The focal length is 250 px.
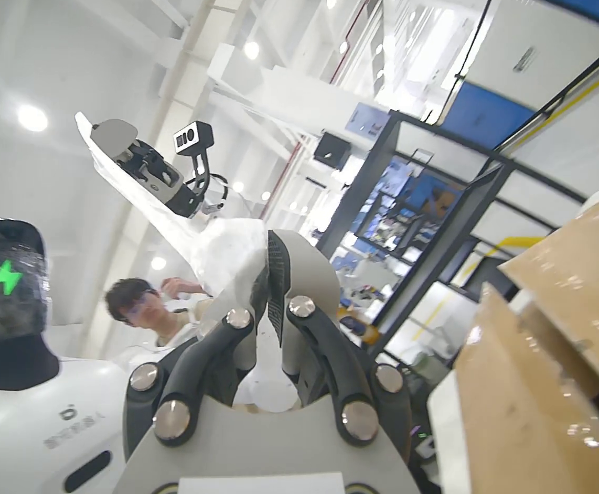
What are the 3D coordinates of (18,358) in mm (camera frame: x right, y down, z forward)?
(-425, 172, 336)

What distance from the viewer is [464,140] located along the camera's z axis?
0.769 m

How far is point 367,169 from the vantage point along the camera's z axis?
0.835m

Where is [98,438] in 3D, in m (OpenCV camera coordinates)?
(-0.268, 0.259, 0.315)

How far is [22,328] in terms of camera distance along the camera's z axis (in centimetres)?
35.3

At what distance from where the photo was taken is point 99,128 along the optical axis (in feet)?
0.942

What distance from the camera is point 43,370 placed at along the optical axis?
34.8 cm

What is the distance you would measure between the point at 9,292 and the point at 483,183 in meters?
1.162

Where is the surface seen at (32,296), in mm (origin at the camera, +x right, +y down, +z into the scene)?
(-437, 83, 368)

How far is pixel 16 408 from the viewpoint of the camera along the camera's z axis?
290mm

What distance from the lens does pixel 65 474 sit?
0.893 feet

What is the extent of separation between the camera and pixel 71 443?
11.52 inches

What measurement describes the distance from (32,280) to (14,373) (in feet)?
0.465

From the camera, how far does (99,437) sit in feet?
1.036
